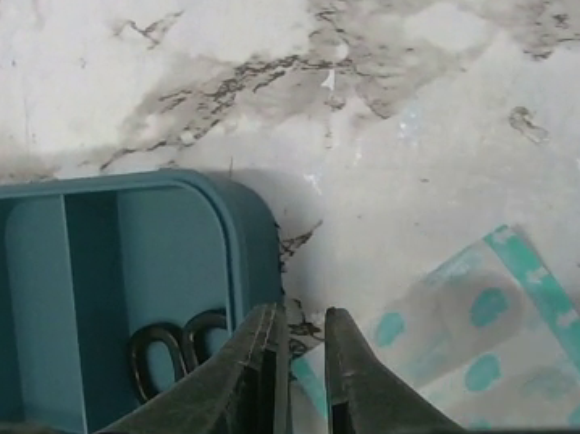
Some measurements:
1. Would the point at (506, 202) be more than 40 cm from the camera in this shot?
no
